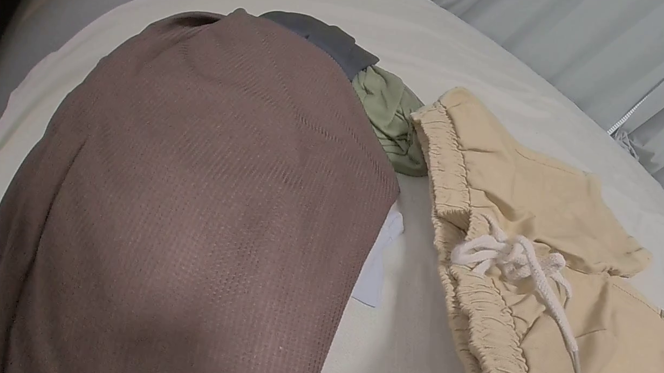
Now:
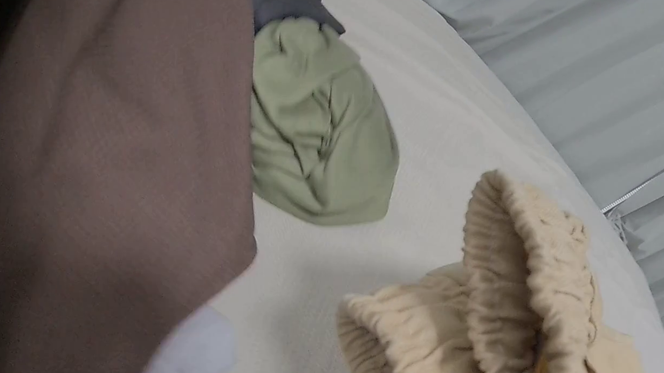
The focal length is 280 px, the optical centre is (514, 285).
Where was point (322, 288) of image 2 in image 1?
[426, 204]
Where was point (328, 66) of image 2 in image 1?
[394, 95]
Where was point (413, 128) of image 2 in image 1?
hidden
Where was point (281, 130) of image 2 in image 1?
[388, 135]
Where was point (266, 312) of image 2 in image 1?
[407, 215]
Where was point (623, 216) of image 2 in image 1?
[629, 134]
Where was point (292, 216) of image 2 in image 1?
[401, 175]
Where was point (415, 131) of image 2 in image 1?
hidden
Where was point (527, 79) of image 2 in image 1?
[509, 27]
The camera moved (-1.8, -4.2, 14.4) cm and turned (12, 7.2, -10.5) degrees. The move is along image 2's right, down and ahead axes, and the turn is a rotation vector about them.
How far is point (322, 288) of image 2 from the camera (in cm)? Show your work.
In image 1: (426, 204)
Lens distortion: too large to triangulate
Depth ~ 11.1 cm
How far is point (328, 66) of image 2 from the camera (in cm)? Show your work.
In image 1: (394, 95)
Lens distortion: too large to triangulate
Depth ~ 10.6 cm
